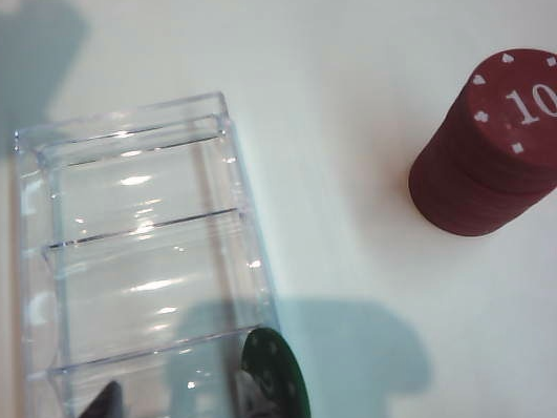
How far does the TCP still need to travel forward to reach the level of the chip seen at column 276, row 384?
Around 2.2 cm forward.
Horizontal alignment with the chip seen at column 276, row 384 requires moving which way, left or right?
Easy: right.
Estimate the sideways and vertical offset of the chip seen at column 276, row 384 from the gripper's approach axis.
Go 2.2 cm right and 3.0 cm down.
